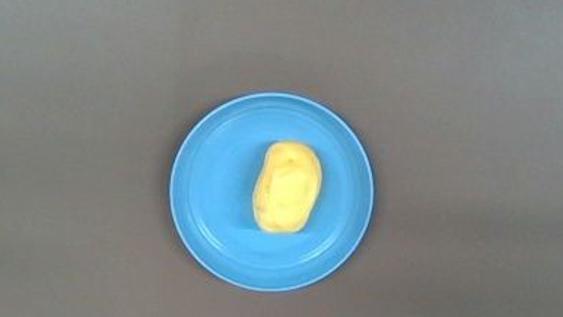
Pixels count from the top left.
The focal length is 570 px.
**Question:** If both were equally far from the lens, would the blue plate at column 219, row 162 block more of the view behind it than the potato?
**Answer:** yes

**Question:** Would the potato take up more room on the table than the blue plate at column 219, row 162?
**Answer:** no

